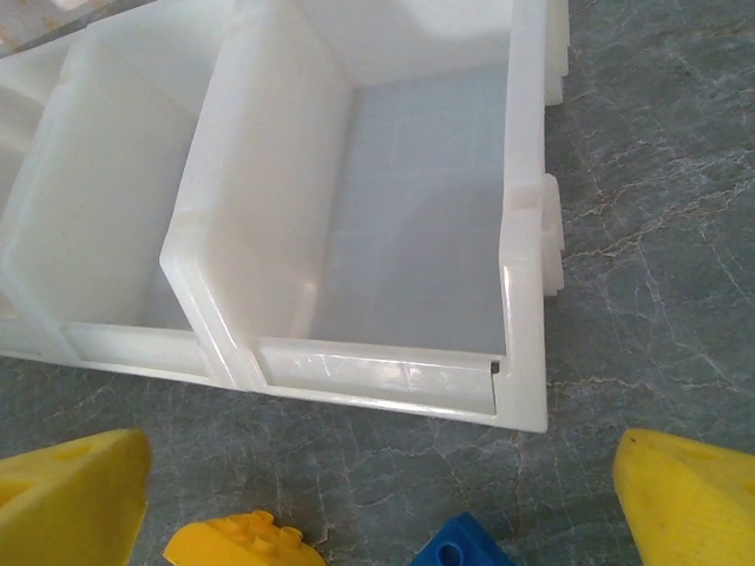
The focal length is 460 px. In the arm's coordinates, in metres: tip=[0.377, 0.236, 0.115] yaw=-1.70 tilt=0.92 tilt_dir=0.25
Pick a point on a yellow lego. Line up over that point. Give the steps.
Yellow lego: at (242, 545)
Where the gripper would land: (492, 456)
Error right in the image ~ -0.089 m
Error up in the image ~ -0.031 m
Image right, in the arm's axes = (cos(yaw), sin(yaw)) = (cos(-1.70), sin(-1.70)) = (-0.129, -0.992)
Image up, in the arm's axes = (-sin(yaw), cos(yaw)) = (0.992, -0.129)
Move = error right * image right + error up * image up = -0.089 * (-0.129, -0.992) + (-0.031) * (0.992, -0.129) = (-0.019, 0.092) m
New position = tip + move = (0.377, 0.236) + (-0.019, 0.092) = (0.358, 0.328) m
Length of the move = sqrt((-0.019)**2 + 0.092**2) = 0.094 m
Lined up before moving (within 0.02 m)? 0.094 >= 0.02, so no
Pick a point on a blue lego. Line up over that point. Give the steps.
Blue lego: at (460, 548)
Where the gripper would land: (492, 456)
Error right in the image ~ -0.008 m
Error up in the image ~ -0.027 m
Image right, in the arm's axes = (cos(yaw), sin(yaw)) = (cos(-1.70), sin(-1.70)) = (-0.129, -0.992)
Image up, in the arm's axes = (-sin(yaw), cos(yaw)) = (0.992, -0.129)
Move = error right * image right + error up * image up = -0.008 * (-0.129, -0.992) + (-0.027) * (0.992, -0.129) = (-0.026, 0.011) m
New position = tip + move = (0.377, 0.236) + (-0.026, 0.011) = (0.351, 0.247) m
Length of the move = sqrt((-0.026)**2 + 0.011**2) = 0.028 m
Lined up before moving (within 0.02 m)? 0.028 >= 0.02, so no
